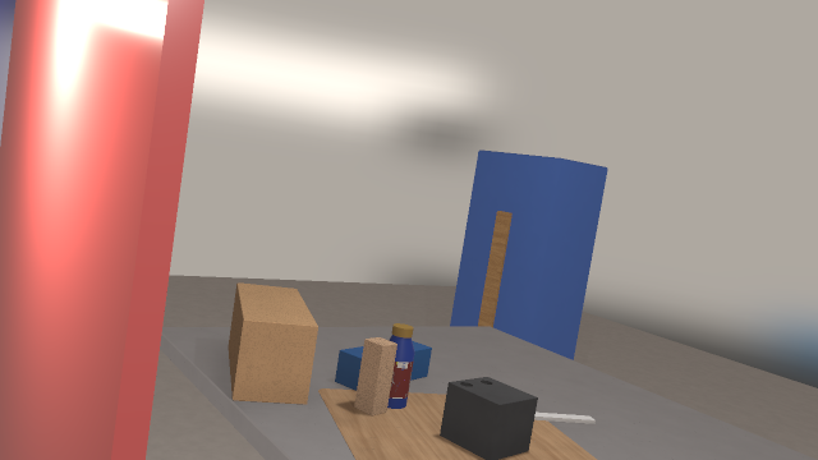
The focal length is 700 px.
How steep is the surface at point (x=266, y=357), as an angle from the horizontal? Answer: 90 degrees
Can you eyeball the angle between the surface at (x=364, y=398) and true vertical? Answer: 0 degrees
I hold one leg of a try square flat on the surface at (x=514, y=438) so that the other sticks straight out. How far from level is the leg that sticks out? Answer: 0 degrees
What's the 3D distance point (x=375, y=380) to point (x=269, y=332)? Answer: 157 mm
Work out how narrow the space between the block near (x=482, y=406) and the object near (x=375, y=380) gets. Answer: 92 mm
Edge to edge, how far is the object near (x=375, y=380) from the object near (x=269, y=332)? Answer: 66 mm
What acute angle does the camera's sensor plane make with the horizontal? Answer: 85 degrees
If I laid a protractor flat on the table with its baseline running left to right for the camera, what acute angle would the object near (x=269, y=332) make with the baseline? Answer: 74 degrees
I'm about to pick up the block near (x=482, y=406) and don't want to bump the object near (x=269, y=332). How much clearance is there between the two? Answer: 187 mm
